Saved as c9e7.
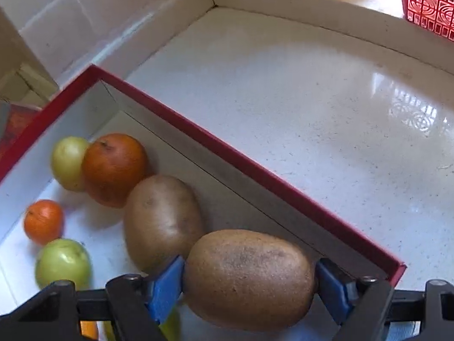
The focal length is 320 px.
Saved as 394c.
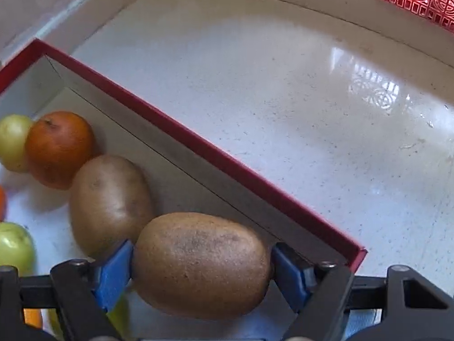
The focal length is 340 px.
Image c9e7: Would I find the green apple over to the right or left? Left.
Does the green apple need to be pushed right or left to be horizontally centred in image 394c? Right.
